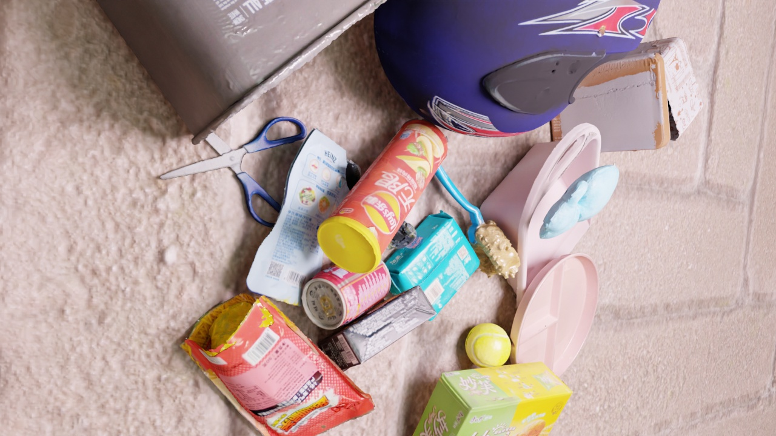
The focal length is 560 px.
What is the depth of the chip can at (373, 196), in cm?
63.5
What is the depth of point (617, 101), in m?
0.758
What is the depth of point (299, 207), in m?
0.612
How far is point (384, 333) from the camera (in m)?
0.646
